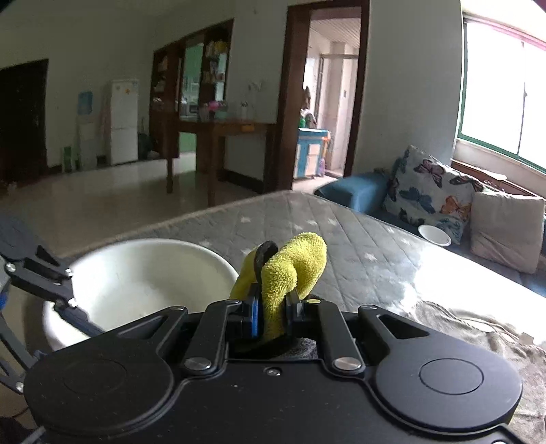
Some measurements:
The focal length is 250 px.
- Do you think point <390, 197> or point <161, 137> is closer to the camera?
- Point <390, 197>
- Point <69, 118> or point <407, 57>, farther from camera?
- Point <69, 118>
- farther from camera: point <450, 202> than point <141, 121>?
- No
- For the log: distance between point <450, 202> and point <69, 118>? Roughly is fine.
- 5.0 m
- What's the camera depth reading for point <436, 147>? Roughly is fine.
- 1.5 m
- Based on this photo, what's the distance between point <407, 57> and point <436, 147>? Roughly is fine.
- 0.7 m
